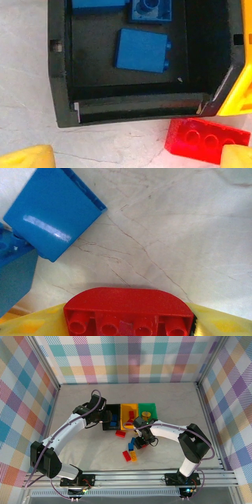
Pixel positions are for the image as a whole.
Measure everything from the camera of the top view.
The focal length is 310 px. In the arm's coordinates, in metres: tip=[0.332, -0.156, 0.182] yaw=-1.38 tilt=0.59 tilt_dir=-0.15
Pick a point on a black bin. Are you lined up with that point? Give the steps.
Black bin: at (66, 14)
Going straight down, the gripper lands at: (98, 114)
Gap right in the picture ~ -0.022 m
Gap up in the picture ~ 0.064 m
Picture right, in the arm's axes = (cos(yaw), sin(yaw)) = (cos(-1.38), sin(-1.38)) = (0.190, -0.982)
Picture up, in the arm's axes = (-sin(yaw), cos(yaw)) = (0.982, 0.190)
Move = gap right * picture right + gap up * picture up = -0.022 * (0.190, -0.982) + 0.064 * (0.982, 0.190) = (0.059, 0.034) m
Goal = tip + move = (0.332, -0.156) + (0.059, 0.034) = (0.391, -0.122) m
Length of the move = sqrt(0.059**2 + 0.034**2) = 0.068 m
Lined up (within 0.02 m)? 0.068 >= 0.02, so no
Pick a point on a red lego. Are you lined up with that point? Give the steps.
Red lego: at (206, 138)
Going straight down, the gripper lands at: (98, 114)
Gap right in the picture ~ 0.088 m
Gap up in the picture ~ -0.024 m
Picture right, in the arm's axes = (cos(yaw), sin(yaw)) = (cos(-1.38), sin(-1.38)) = (0.190, -0.982)
Picture up, in the arm's axes = (-sin(yaw), cos(yaw)) = (0.982, 0.190)
Move = gap right * picture right + gap up * picture up = 0.088 * (0.190, -0.982) + (-0.024) * (0.982, 0.190) = (-0.007, -0.091) m
Goal = tip + move = (0.332, -0.156) + (-0.007, -0.091) = (0.325, -0.247) m
Length of the move = sqrt((-0.007)**2 + (-0.091)**2) = 0.091 m
Lined up (within 0.02 m)? 0.091 >= 0.02, so no
